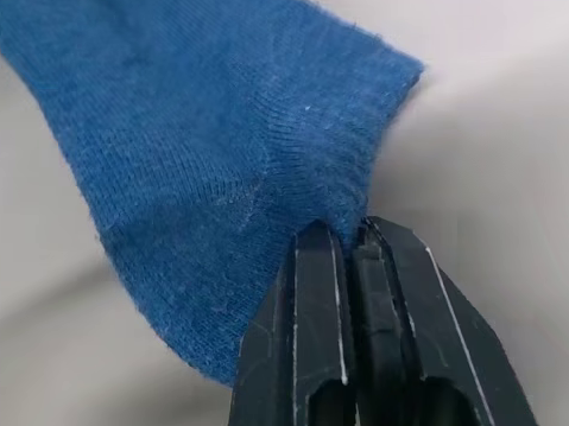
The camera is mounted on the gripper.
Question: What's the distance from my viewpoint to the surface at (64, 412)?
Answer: 9.1 cm or so.

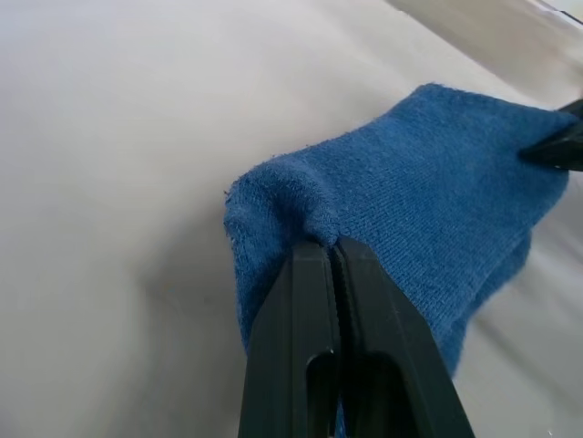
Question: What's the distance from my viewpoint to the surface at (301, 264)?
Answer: 7.5 cm or so.

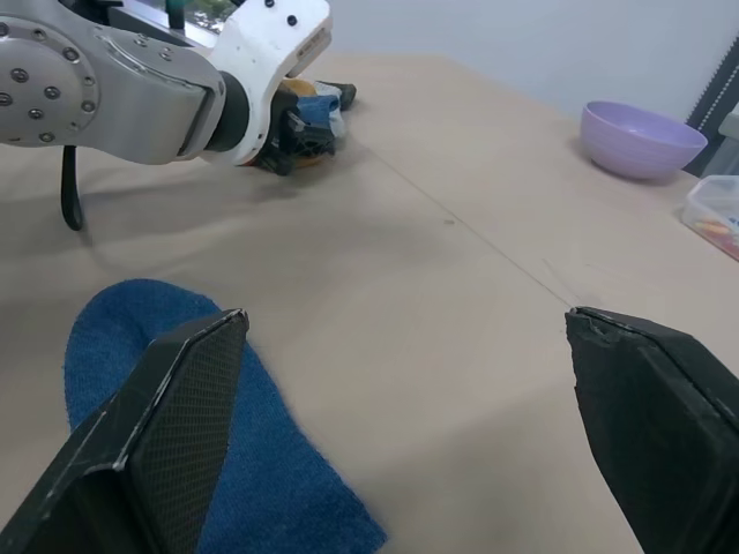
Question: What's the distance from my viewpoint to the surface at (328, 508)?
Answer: 16.1 cm or so.

